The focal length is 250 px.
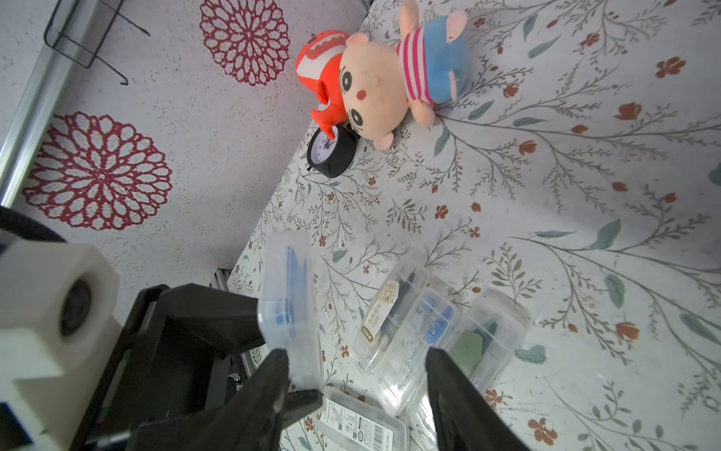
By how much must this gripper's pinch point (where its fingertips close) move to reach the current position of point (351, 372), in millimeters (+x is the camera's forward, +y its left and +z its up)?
(226, 8, -130)

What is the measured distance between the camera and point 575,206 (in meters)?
0.223

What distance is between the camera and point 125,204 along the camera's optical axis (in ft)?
1.666

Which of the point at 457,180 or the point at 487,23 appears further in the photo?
the point at 487,23

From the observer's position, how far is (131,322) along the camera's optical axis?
137mm

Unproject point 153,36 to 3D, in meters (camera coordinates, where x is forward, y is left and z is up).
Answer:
(0.434, 0.354, 0.296)

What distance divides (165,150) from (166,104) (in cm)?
8.4

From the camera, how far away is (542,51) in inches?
11.07

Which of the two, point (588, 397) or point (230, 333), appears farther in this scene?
point (588, 397)

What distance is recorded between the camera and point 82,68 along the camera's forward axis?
401mm

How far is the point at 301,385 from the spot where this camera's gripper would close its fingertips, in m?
0.043

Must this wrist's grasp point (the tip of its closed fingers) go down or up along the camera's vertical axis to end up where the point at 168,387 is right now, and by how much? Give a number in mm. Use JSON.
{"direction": "down", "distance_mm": 26}

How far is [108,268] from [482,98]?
0.365 meters

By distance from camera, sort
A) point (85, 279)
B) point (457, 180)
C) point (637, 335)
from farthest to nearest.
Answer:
point (457, 180)
point (637, 335)
point (85, 279)

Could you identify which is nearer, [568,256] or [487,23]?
[568,256]

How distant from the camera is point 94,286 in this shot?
7.9cm

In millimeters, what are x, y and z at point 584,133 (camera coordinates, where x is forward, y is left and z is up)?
(235, -212, 76)

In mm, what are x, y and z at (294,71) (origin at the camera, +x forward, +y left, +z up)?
(588, 147, 324)

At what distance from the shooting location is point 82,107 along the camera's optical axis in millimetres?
421

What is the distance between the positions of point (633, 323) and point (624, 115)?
0.533ft

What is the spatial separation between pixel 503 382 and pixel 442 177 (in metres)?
0.208

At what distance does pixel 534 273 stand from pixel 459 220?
0.283 ft

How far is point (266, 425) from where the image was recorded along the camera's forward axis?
69mm

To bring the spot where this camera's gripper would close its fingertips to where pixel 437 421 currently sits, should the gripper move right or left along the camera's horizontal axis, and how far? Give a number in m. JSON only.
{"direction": "right", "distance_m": 0.025}

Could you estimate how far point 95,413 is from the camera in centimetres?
11.4

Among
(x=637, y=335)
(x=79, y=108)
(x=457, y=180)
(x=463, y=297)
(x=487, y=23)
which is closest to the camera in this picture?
(x=637, y=335)

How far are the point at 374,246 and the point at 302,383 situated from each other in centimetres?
24.5
